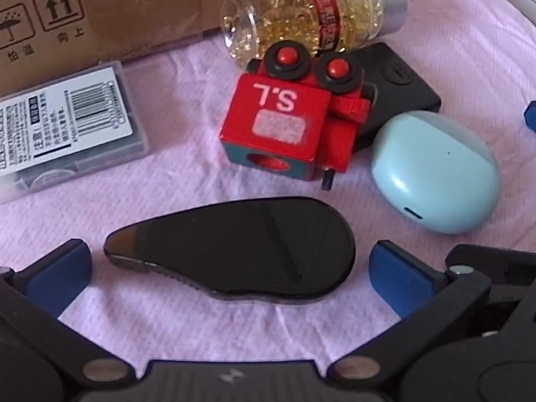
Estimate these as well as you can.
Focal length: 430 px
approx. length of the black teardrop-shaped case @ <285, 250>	88 millimeters.
